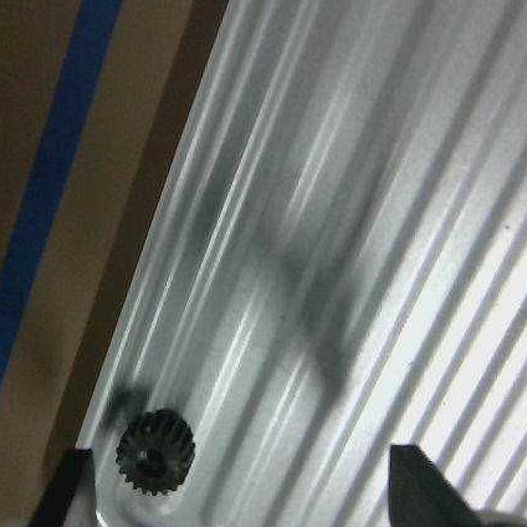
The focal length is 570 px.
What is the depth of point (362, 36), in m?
0.141
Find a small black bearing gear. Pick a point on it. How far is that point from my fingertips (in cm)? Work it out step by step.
Where the fingertips would meet: pixel (240, 472), depth ≈ 16.0 cm
Small black bearing gear: pixel (157, 445), depth ≈ 16.0 cm
Forward = object depth − fingertip depth = 16.0 − 16.0 = 0.0 cm
Right of the fingertips ≈ -2.3 cm
Down from the fingertips ≈ -0.7 cm
Distance = √(forward² + right² + down²) = √(0.0² + (-2.3)² + (-0.7)²) = 2.4 cm
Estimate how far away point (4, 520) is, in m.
0.185
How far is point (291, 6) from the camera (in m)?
0.139
